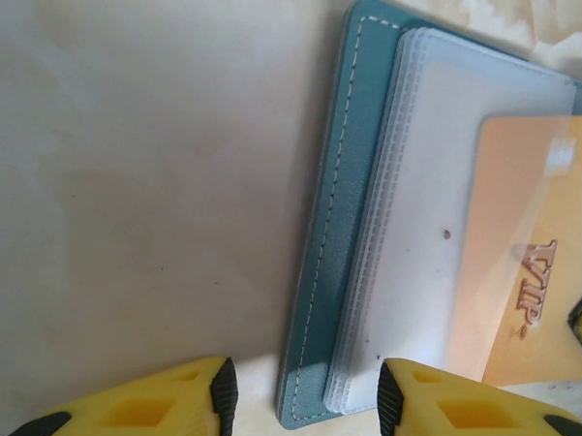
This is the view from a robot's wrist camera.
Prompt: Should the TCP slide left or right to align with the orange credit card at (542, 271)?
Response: right

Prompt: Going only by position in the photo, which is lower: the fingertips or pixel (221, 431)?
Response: pixel (221, 431)

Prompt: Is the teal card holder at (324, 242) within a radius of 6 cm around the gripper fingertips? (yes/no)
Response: yes

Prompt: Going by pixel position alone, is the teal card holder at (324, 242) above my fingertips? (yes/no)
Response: yes

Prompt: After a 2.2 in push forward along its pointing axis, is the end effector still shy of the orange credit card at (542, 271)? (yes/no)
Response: no

